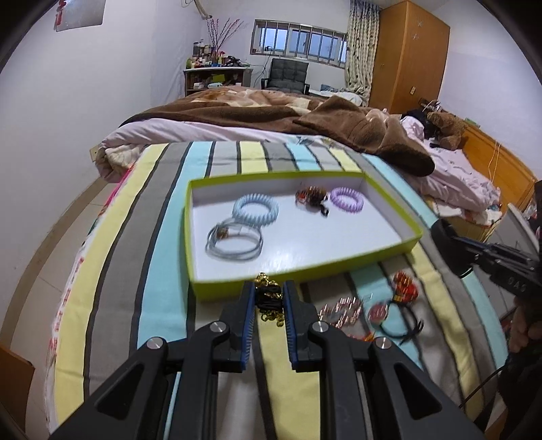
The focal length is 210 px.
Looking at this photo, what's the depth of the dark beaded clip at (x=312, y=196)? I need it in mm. 268 mm
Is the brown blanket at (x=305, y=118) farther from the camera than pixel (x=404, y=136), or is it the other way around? the brown blanket at (x=305, y=118)
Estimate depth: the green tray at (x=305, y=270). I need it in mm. 172 mm
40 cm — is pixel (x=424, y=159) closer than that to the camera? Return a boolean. false
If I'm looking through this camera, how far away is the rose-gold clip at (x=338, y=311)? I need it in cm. 17.4 cm
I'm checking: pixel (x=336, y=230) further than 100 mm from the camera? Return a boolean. true
